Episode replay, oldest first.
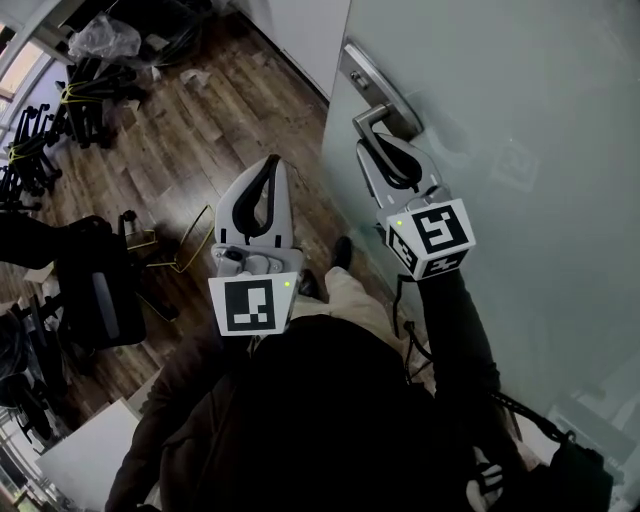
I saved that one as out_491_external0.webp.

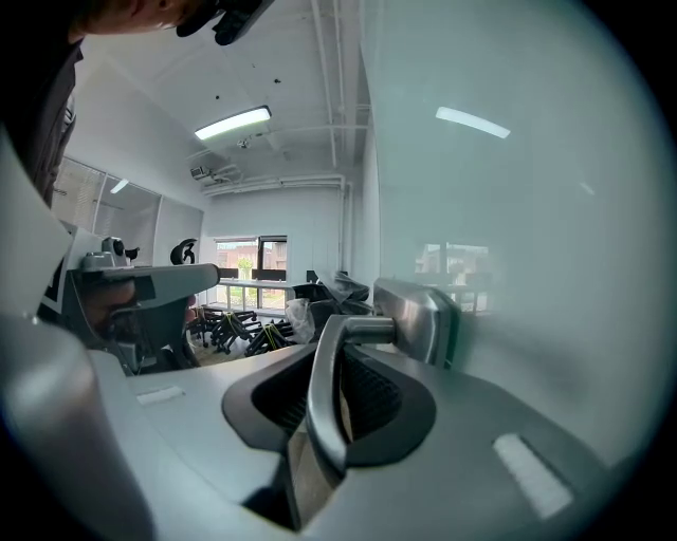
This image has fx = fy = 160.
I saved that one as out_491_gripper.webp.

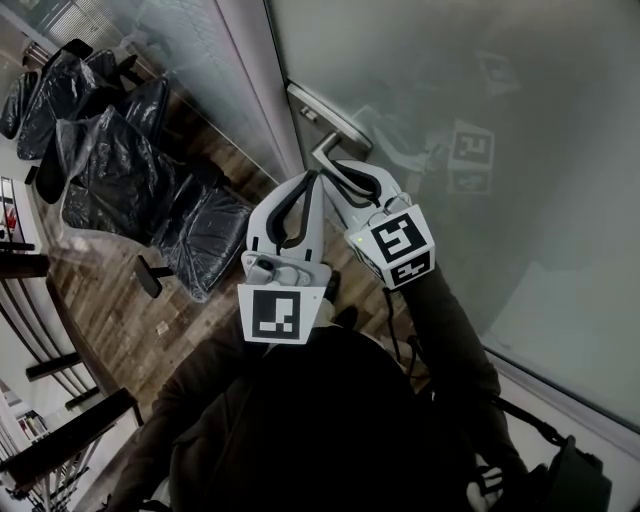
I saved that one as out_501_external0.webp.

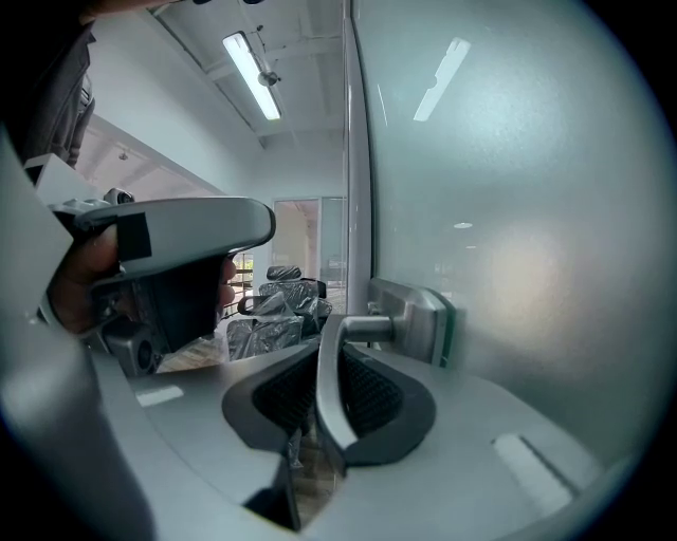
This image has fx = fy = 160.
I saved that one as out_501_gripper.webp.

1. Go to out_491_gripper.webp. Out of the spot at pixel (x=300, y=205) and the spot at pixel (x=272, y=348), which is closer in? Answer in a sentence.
Looking at the spot at pixel (x=300, y=205) and the spot at pixel (x=272, y=348), the camera sits closer to the spot at pixel (x=272, y=348).
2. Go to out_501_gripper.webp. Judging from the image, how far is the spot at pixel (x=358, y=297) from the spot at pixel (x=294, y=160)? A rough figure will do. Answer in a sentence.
The vector from the spot at pixel (x=358, y=297) to the spot at pixel (x=294, y=160) has a length of 12 ft.
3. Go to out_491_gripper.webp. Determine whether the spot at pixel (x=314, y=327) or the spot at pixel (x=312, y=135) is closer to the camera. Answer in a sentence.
Checking the spot at pixel (x=314, y=327) against the spot at pixel (x=312, y=135), the one with less depth is the spot at pixel (x=314, y=327).
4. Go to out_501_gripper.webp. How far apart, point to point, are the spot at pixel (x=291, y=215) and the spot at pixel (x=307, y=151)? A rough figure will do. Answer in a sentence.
The segment joining the spot at pixel (x=291, y=215) and the spot at pixel (x=307, y=151) has a length of 5 ft.
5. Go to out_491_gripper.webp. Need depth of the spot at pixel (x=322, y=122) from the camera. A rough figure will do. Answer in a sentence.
The image puts the spot at pixel (x=322, y=122) at a depth of 8 ft.
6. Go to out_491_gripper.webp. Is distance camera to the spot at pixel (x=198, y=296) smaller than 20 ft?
yes
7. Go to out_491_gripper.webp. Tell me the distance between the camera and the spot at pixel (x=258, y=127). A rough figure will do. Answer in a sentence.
The z-distance from the camera to the spot at pixel (x=258, y=127) is 8 ft.
